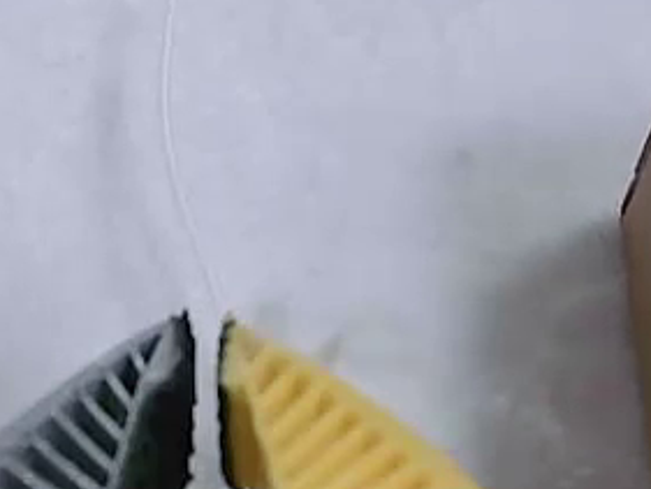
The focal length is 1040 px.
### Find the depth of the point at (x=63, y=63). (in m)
About 0.227 metres.

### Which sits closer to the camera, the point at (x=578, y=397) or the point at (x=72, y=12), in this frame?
The point at (x=578, y=397).

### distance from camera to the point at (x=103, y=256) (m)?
About 0.207 metres.

